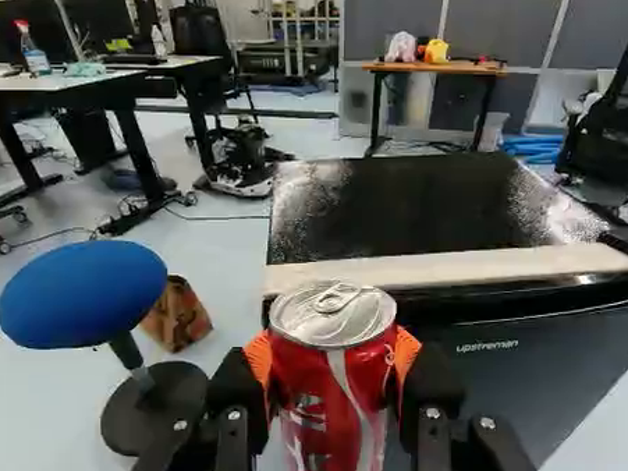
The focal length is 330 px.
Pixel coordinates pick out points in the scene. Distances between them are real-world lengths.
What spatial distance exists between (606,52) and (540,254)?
3.370 metres

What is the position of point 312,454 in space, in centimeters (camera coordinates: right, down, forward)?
(-0.1, 10.2, 14.3)

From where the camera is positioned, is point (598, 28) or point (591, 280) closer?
point (591, 280)

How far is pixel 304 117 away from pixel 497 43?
224.8 centimetres

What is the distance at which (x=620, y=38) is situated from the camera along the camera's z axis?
8.423 feet

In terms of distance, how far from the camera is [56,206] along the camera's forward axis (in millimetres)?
2510

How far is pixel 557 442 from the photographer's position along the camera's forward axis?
0.487 metres

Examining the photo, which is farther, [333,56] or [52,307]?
[333,56]

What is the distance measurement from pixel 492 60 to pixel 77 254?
3.149 meters

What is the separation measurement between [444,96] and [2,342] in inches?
134.98

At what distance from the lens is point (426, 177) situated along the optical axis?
0.577 meters

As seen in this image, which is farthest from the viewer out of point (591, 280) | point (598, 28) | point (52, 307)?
point (598, 28)

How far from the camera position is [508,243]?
0.401m

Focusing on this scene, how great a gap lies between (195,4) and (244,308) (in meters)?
2.104

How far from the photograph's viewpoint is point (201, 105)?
7.696 feet

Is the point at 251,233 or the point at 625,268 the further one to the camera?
the point at 251,233

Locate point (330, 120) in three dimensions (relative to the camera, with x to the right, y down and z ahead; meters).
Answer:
(0.213, -1.356, 4.216)

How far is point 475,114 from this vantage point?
307.6 centimetres

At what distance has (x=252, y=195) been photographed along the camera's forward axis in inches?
96.33

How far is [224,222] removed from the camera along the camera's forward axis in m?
2.148

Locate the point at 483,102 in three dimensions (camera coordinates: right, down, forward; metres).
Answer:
(1.369, -1.055, 2.755)

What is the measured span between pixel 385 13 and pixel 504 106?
130.4cm

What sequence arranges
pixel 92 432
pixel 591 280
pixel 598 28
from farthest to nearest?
pixel 598 28
pixel 92 432
pixel 591 280
